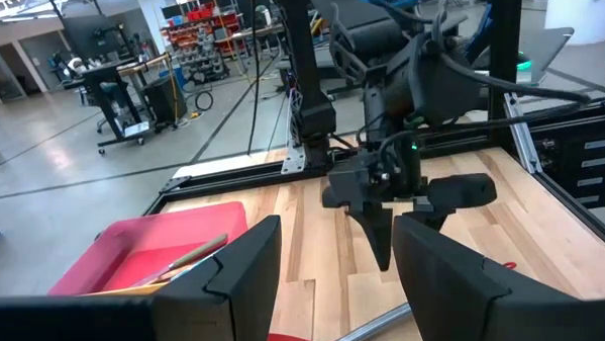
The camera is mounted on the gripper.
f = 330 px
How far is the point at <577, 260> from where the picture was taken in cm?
About 37.6 centimeters.
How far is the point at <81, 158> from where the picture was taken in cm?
About 398.4 centimeters.
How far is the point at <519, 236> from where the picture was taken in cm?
About 42.7 centimeters.
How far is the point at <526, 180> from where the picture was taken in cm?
About 52.2 centimeters.
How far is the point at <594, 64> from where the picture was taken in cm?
About 289.7 centimeters.
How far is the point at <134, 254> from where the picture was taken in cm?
About 59.7 centimeters.
